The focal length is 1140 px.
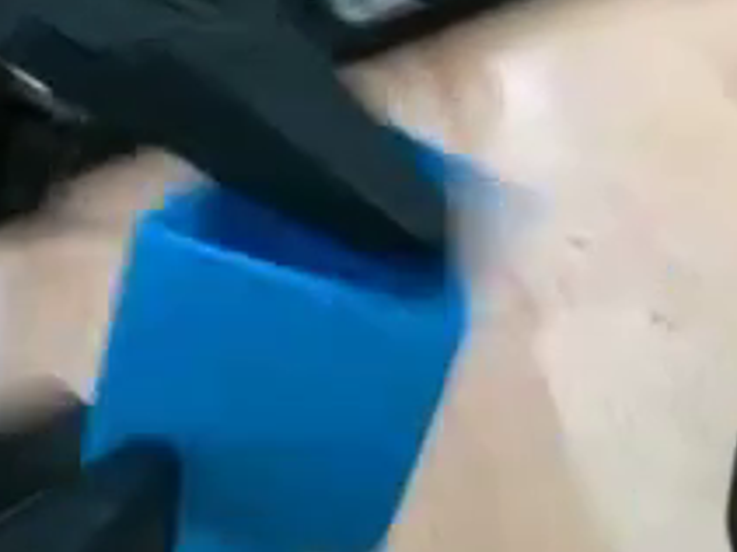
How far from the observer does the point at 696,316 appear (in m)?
0.320

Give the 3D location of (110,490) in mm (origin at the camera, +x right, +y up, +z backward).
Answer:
(-21, -17, -90)

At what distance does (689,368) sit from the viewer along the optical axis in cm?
30.6

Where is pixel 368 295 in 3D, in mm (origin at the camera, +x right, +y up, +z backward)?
(0, -2, -105)

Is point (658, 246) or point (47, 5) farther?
point (658, 246)

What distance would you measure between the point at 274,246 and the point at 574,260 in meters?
0.257

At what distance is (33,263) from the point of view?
1.561 feet

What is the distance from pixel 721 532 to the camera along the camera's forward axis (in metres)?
0.265

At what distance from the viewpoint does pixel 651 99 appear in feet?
1.348

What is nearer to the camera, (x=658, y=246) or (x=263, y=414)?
(x=263, y=414)

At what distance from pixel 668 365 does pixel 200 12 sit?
21.2cm

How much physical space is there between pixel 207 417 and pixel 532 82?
36.0 centimetres

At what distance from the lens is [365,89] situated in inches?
19.37

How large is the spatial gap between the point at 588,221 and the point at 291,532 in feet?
0.897

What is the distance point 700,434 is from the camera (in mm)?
288

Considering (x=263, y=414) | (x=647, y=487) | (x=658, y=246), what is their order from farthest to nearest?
(x=658, y=246), (x=647, y=487), (x=263, y=414)

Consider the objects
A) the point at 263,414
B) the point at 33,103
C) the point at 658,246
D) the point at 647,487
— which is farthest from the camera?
the point at 658,246

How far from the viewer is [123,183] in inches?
19.75

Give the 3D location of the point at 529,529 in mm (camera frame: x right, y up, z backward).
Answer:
(40, -63, -284)

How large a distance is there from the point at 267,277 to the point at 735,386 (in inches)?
8.69

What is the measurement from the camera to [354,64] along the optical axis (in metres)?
0.511

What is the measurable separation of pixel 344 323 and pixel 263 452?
0.052ft
